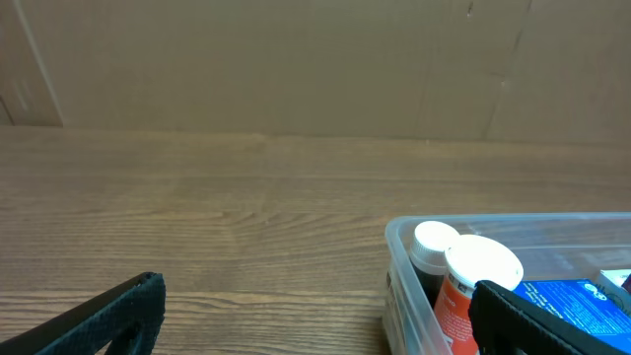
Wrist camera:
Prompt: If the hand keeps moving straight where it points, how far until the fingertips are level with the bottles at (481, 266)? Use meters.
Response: 0.044 m

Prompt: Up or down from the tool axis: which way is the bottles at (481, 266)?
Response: Down

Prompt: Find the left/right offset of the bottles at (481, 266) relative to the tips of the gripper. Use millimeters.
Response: Right 77 mm

